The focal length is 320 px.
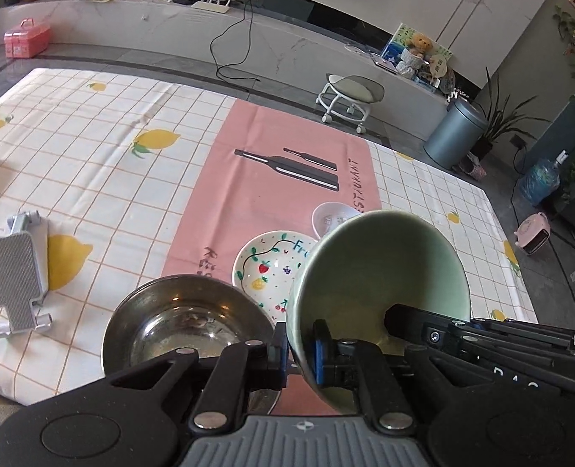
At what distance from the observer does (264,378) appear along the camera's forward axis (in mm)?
95

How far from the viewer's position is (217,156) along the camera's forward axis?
1.539ft

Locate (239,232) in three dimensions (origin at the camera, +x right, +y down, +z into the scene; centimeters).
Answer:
(-6.0, -0.1, 39.4)

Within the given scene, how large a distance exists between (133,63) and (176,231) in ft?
4.96

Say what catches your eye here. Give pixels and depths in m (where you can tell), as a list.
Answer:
- grey phone stand (17, 275)
- steel bowl (184, 322): 0.224 m
- pale green ceramic bowl (381, 275): 0.165 m

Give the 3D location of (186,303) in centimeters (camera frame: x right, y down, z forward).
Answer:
(-7.6, 5.1, 22.5)

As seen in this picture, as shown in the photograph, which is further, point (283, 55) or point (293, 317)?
point (283, 55)

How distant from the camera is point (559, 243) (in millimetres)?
1970

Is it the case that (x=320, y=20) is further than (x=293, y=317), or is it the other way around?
(x=320, y=20)

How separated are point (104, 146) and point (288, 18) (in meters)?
1.65

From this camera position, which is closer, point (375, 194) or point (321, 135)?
point (375, 194)

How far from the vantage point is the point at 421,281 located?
0.16 metres

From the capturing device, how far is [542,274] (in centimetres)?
148.3

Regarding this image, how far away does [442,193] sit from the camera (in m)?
0.65

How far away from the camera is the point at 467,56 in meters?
1.59

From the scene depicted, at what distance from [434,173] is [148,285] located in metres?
0.69

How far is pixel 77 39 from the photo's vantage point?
52.45 inches

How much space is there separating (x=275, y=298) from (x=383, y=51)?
74.63 inches
